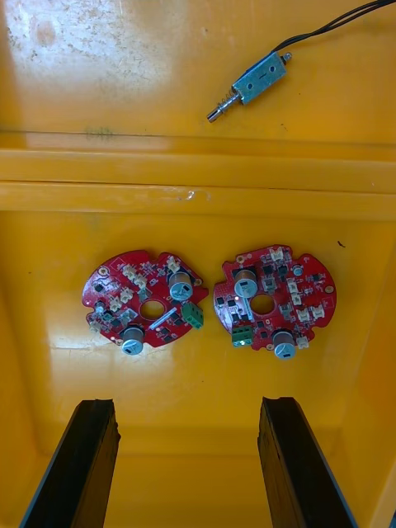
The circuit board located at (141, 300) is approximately 3.8 inches in width.
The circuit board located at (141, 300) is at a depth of 9.7 inches.
